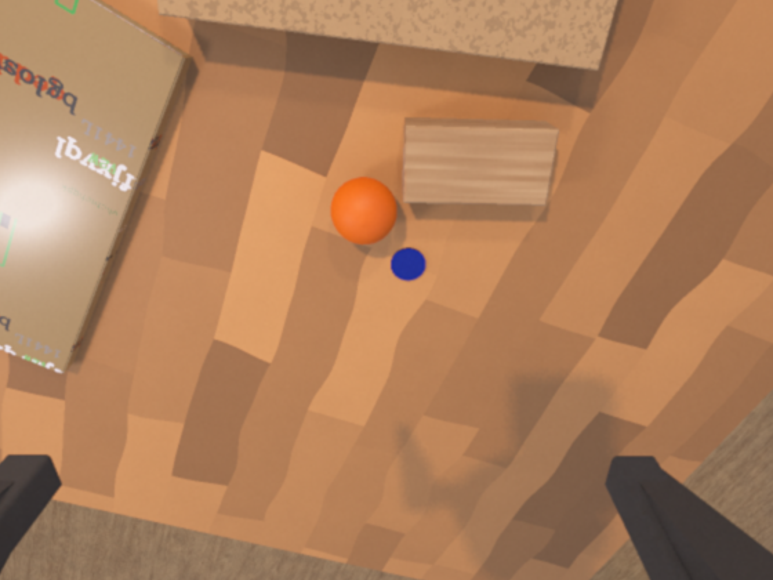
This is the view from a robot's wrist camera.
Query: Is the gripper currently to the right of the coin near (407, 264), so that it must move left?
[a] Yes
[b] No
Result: b
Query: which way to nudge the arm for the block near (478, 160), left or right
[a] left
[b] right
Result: b
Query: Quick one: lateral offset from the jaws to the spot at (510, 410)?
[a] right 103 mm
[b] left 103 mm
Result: a
